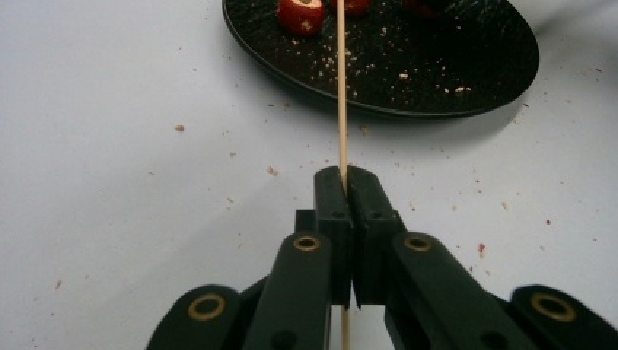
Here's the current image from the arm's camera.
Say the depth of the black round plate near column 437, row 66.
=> 202mm from the camera.
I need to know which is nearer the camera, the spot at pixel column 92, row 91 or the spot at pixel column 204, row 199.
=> The spot at pixel column 204, row 199, it seems.
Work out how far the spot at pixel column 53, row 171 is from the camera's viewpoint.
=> Maybe 141mm.
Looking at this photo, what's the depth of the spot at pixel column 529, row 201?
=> The camera is 160mm from the spot at pixel column 529, row 201.
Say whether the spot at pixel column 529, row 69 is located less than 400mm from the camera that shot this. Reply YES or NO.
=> YES
